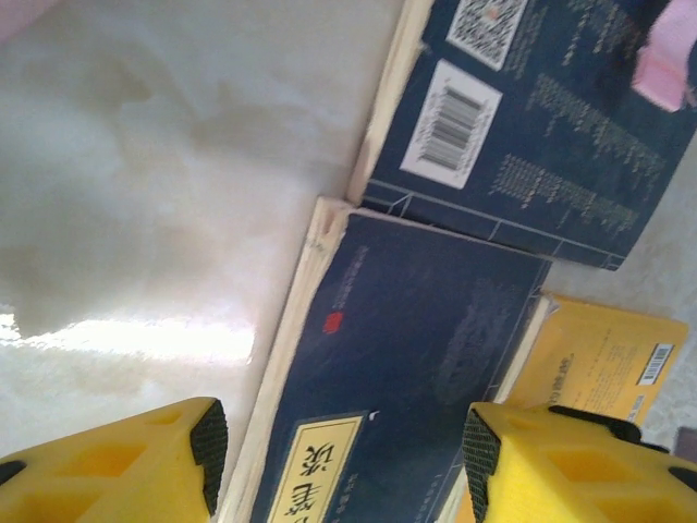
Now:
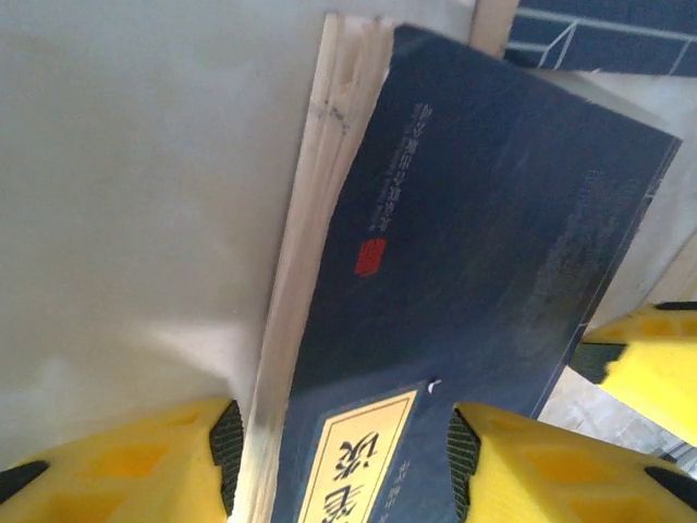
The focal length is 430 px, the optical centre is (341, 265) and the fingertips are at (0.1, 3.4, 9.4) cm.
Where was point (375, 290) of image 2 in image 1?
[335, 342]
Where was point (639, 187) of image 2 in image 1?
[523, 290]
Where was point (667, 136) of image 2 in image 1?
[537, 259]
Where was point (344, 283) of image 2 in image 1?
[316, 336]
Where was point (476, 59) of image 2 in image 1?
[391, 225]
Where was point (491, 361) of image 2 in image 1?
[418, 403]
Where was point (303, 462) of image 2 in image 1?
[281, 454]
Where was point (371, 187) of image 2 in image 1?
[335, 285]
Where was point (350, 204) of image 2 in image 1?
[322, 293]
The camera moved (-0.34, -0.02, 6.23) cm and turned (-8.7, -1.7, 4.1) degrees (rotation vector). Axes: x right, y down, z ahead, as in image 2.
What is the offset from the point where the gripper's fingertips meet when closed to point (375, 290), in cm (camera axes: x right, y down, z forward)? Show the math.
Match in image 1: (335, 342)
Lens distortion: small
Corrected for the turn = (335, 342) rotated by (8.7, 1.7, -4.1) degrees = (351, 276)
Disparity in x = 351 - 375 = -24 px
Pixels from centre = 351 - 341 = 10 px
Depth = (focal length * move right - pixels from centre * move ahead) / disparity = (430 * (-0.34) - 10 * 6.23) / (-24) = (-146.2 - 62.3) / (-24) = -208.5 / (-24) = 8.7 cm
Right of the camera = (x - centre x) * depth / focal length = (375 - 341) * 8.7 / 430 = 0.7 cm
Down from the camera = (y - centre y) * depth / focal length = (290 - 265) * 8.7 / 430 = 0.5 cm
Offset = (right, down, depth) - fingertips = (0.7, 0.5, 8.7) - (0.1, 3.4, 9.4) = (0.6, -2.9, -0.7) cm
If I closed now, would that point be between the fingertips? no
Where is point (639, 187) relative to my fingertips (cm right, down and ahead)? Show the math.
Match in image 1: (523, 290)
Lens distortion: small
Corrected for the turn = (523, 290) rotated by (8.7, 1.7, -4.1) degrees = (538, 211)
Disparity in x = 538 - 639 = -101 px
Pixels from centre = 538 - 341 = 197 px
Depth = (focal length * move right - pixels from centre * move ahead) / disparity = (430 * (-0.34) - 197 * 6.23) / (-101) = (-146.2 - 1227.31) / (-101) = -1373.51 / (-101) = 13.6 cm
Right of the camera ~ 9.6 cm
Down from the camera ~ -2.5 cm
Offset = (right, down, depth) - fingertips = (9.6, -2.5, 13.6) - (0.1, 3.4, 9.4) = (9.5, -5.9, 4.2) cm
If I closed now, would that point be between the fingertips? no
